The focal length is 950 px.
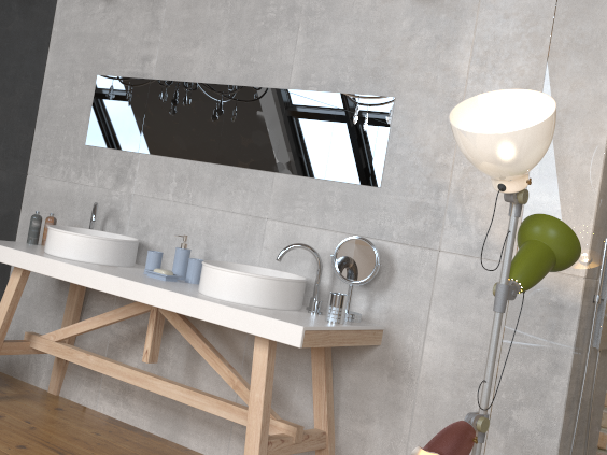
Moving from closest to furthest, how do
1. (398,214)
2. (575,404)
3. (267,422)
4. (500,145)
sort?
1. (500,145)
2. (575,404)
3. (267,422)
4. (398,214)

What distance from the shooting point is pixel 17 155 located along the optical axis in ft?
17.1

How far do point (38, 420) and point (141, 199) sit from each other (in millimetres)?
1157

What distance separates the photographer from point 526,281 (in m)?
2.58

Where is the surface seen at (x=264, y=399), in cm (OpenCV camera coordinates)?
(-15, 64, 360)

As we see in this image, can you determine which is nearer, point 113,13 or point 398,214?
point 398,214

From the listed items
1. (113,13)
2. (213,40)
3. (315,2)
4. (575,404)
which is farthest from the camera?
(113,13)

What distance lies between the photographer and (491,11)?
146 inches

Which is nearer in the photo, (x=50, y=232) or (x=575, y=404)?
(x=575, y=404)

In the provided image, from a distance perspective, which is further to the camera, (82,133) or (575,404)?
(82,133)

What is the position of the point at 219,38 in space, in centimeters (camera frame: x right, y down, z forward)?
(-40, -91, 452)

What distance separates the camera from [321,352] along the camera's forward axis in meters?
3.94

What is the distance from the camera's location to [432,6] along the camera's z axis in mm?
3863

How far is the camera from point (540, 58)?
141 inches

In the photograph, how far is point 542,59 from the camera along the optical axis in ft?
11.7

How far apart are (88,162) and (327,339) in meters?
2.02

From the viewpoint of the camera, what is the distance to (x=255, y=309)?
12.1ft

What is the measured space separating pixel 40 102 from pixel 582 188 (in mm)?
3401

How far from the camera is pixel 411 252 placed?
3.84 meters

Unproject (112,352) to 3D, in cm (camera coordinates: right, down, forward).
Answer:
(-96, 62, 477)

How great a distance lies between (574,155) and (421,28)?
49.3 inches

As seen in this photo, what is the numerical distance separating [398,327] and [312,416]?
0.56m

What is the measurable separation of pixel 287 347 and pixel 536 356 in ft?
4.93
